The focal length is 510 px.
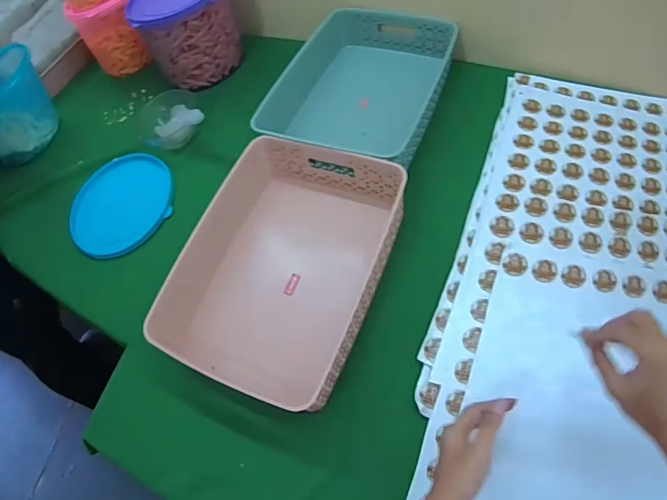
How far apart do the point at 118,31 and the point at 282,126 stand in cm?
49.8

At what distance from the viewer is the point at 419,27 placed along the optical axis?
77.0 centimetres

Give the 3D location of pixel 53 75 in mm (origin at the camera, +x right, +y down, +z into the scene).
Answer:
(-689, -379, 1029)

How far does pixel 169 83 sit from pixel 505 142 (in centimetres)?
61.9

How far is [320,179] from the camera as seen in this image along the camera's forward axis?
2.257 feet

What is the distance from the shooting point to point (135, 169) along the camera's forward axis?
0.798 meters

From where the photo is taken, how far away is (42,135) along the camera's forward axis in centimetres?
89.2

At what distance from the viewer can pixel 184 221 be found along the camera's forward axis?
2.466 ft

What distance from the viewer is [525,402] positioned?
501 millimetres

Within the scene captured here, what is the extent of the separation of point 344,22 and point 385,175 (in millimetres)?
354

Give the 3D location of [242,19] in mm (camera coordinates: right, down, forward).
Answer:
(-183, -428, 878)

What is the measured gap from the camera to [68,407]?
54.60 inches

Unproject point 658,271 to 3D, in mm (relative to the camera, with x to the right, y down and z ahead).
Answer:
(395, 42, 531)

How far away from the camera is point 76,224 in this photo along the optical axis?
0.751 metres

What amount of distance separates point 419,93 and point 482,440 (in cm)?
54.5

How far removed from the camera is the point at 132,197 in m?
0.766

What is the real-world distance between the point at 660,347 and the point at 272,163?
538mm

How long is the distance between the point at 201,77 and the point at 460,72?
0.472 metres
